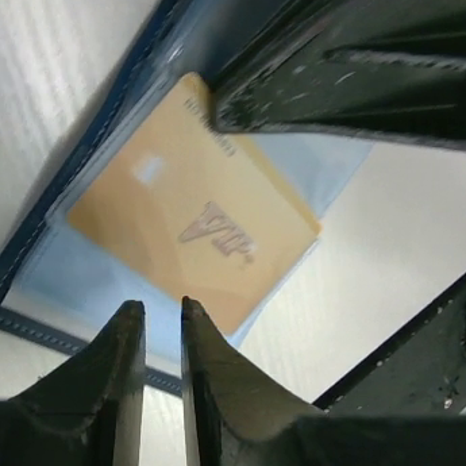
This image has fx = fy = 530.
Q: Am I right that the gold credit card @ (192, 207) is wider than 2 centimetres?
A: yes
